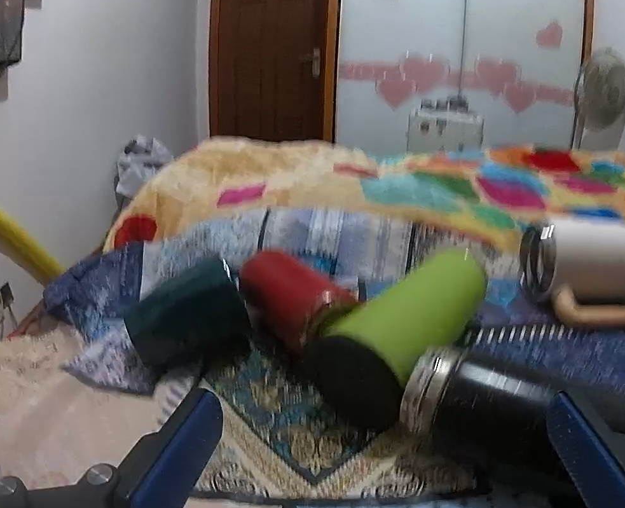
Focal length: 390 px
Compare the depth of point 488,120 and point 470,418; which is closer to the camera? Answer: point 470,418
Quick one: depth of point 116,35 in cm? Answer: approx. 152.4 centimetres
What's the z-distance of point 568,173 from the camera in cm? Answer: approx. 94.0 centimetres
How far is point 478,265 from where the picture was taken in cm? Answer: approx. 30.4 centimetres
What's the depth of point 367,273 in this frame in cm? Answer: approx. 57.2 centimetres
